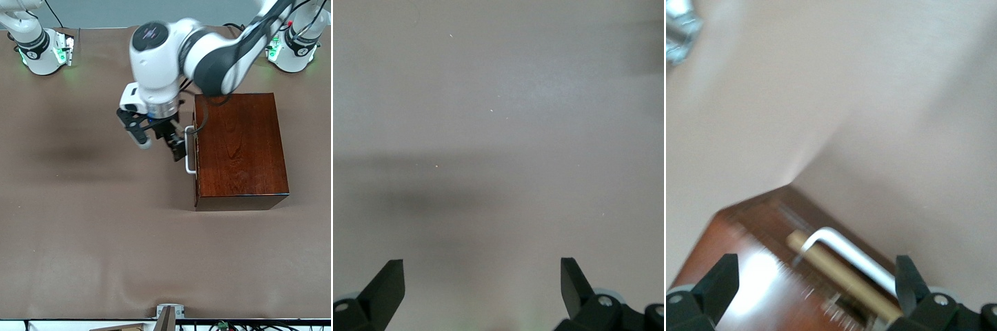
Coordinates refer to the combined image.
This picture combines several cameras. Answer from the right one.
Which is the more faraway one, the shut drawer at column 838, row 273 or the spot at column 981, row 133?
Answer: The spot at column 981, row 133 is the farther one.
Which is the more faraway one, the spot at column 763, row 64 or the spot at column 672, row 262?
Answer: The spot at column 672, row 262 is the farther one.
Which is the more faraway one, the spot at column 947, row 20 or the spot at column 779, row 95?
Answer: The spot at column 779, row 95 is the farther one.
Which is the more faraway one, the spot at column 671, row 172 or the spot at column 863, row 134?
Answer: The spot at column 671, row 172 is the farther one.
